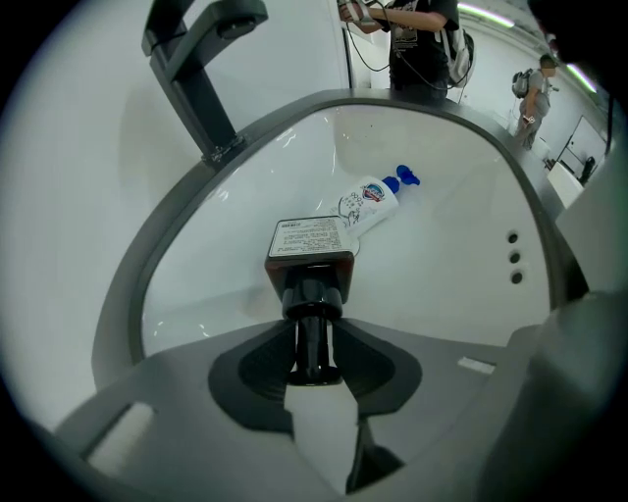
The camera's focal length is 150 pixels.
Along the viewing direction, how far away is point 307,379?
About 3.3 in.
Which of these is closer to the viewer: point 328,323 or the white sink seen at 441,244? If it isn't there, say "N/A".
Point 328,323 is closest.
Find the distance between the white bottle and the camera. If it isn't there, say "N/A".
Its depth is about 8.0 in.
